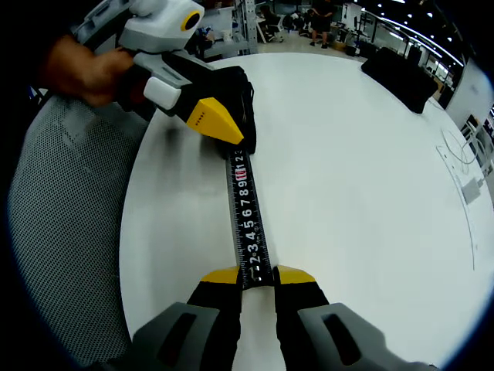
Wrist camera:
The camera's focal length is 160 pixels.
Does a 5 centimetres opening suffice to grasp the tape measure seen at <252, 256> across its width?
yes
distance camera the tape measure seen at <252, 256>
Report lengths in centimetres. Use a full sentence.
The distance from the camera to the tape measure seen at <252, 256> is 11.6 centimetres.
